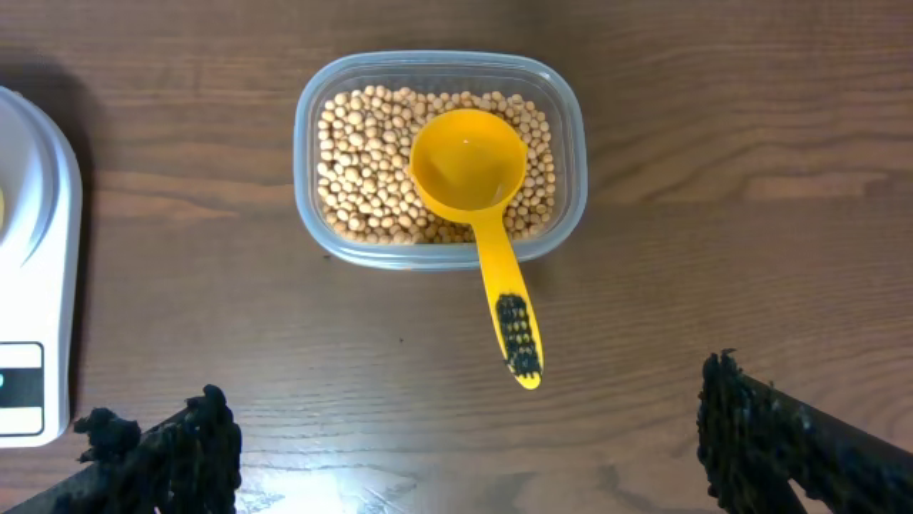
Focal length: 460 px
1. Relative to where the hand is now, is the white scale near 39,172 left or right?
left
2. The gripper should point straight at the yellow scoop near 467,166. How far must it move in each in-plane direction? No need to be exact.
right: 7 millimetres, then up: 5 millimetres
3. Looking down the gripper's axis, how far ahead of the tips is the yellow scoop near 467,166? No need to be exact.
196 millimetres
4. What up/down adjustment of the end effector, in its own frame, centers it on the white scale? No need to be exact.
up: 4 millimetres
5. Say the depth of the white scale. No need to be exact.
266 millimetres
